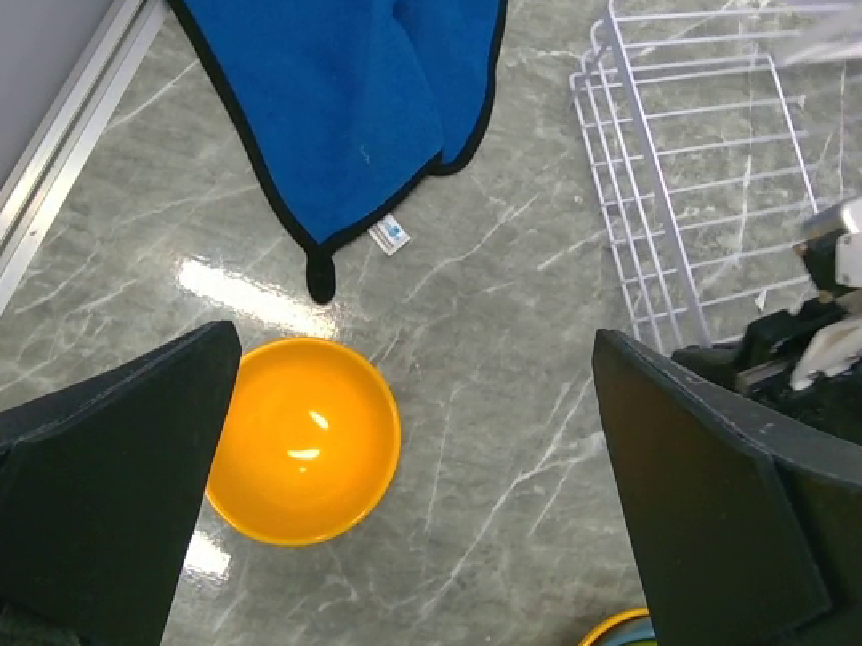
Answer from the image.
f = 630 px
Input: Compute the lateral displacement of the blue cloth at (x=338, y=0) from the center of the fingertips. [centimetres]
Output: My estimate is 7.2 cm left.
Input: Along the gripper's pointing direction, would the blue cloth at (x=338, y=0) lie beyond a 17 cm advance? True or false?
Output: true
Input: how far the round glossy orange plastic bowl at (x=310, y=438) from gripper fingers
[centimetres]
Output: That's about 25.9 cm.
